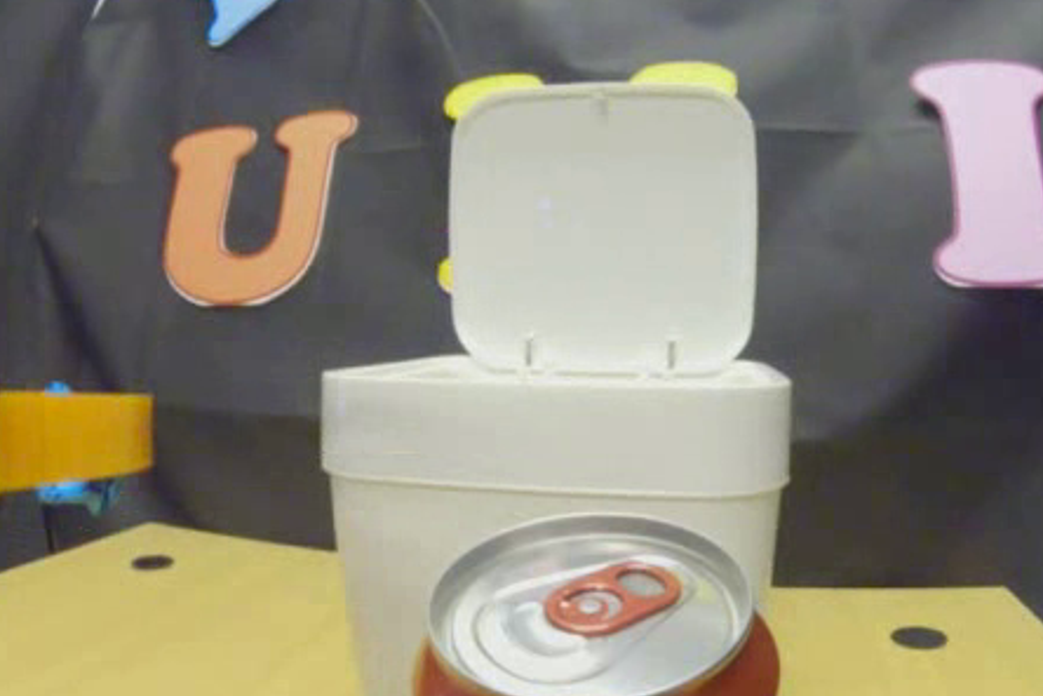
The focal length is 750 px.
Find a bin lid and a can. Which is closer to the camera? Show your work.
Bin lid: at (602, 170), depth ≈ 43.8 cm
Can: at (593, 687), depth ≈ 10.2 cm
Comparison: 10.2 < 43.8
Closer to the camera: can
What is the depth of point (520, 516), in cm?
29.1
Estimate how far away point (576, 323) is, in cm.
46.7
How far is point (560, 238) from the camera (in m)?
0.45
